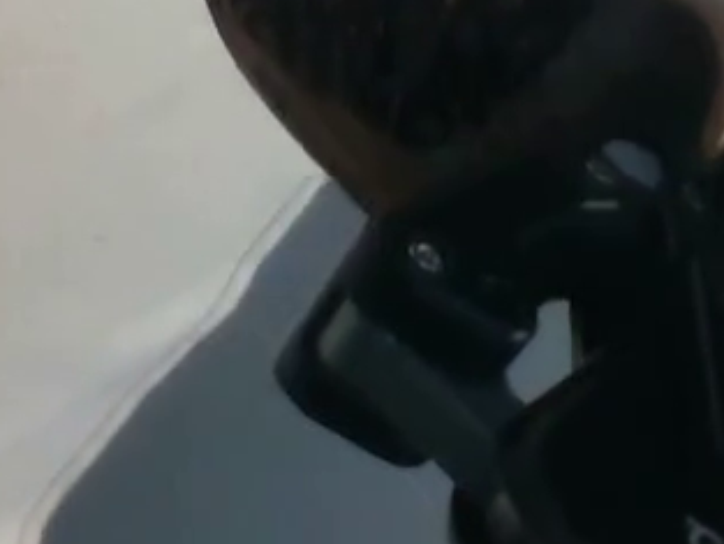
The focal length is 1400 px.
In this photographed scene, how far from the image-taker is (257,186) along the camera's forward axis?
64.2 centimetres

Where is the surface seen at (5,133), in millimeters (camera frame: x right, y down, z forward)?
(-117, -46, 486)

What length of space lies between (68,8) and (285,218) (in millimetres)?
248

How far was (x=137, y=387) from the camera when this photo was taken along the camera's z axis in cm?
71.5

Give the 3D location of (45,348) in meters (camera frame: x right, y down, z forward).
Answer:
(-0.134, 0.033, 0.614)

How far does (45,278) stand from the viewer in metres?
0.57

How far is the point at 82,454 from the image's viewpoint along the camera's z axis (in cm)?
73.4

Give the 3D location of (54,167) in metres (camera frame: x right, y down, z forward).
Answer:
(-0.109, -0.037, 0.521)

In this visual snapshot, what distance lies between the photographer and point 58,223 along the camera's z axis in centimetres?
54.9

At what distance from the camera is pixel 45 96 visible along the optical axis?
48.5cm

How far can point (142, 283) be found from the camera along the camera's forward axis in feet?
2.08

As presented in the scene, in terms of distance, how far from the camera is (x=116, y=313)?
2.092 feet

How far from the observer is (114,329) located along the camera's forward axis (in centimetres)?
64.7

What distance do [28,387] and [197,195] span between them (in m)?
0.12

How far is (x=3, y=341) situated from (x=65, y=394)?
82mm
